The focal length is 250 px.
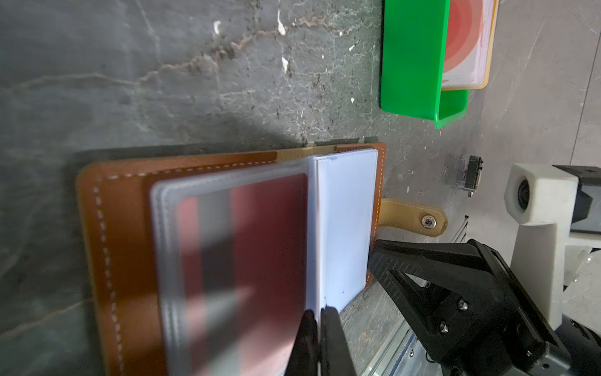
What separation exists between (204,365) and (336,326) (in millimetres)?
49

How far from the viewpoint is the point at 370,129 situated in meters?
0.167

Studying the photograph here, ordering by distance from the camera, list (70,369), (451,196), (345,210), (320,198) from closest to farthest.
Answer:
1. (70,369)
2. (320,198)
3. (345,210)
4. (451,196)

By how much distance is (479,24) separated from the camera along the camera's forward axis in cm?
13.6

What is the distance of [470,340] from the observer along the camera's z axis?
0.157 m

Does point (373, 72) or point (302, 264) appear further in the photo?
point (373, 72)

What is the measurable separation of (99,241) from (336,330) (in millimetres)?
69

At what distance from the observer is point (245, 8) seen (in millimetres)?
88

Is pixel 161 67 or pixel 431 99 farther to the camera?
pixel 431 99

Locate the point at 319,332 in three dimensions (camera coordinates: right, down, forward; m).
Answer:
(0.007, 0.044, 0.084)

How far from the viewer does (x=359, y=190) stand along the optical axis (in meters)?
0.150

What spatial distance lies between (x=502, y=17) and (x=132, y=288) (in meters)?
0.810

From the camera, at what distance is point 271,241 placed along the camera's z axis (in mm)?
107

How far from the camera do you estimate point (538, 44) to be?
513 millimetres

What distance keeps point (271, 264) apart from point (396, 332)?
263 mm

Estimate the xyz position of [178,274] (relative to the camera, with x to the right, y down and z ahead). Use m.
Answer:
(-0.036, 0.025, 0.081)

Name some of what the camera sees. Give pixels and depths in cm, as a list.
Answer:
- green tray [410, 44]: 14.1 cm

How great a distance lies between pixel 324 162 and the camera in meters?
0.120
